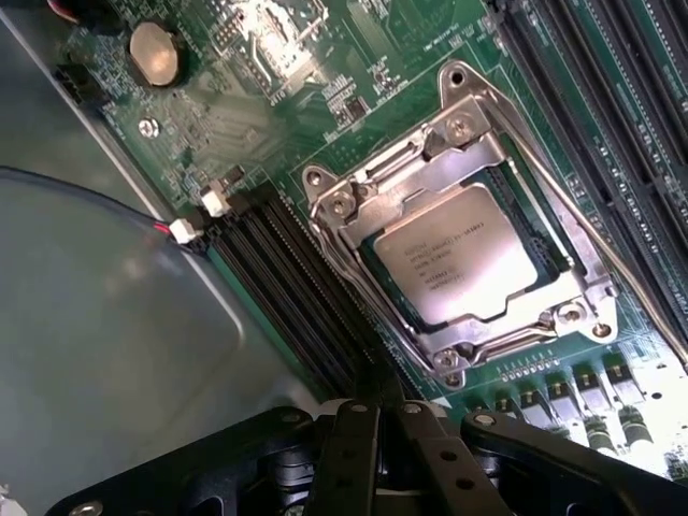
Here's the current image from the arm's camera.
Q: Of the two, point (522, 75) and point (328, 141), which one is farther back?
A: Point (328, 141) is further away.
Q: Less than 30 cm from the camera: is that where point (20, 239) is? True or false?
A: true
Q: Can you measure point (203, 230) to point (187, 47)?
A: Roughly 6.4 cm.
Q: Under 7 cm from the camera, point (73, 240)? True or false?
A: false
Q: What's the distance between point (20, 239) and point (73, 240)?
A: Best guess: 1.5 cm.
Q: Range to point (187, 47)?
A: It's 14.6 cm away.
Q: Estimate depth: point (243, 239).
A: Somewhere near 16.6 cm.
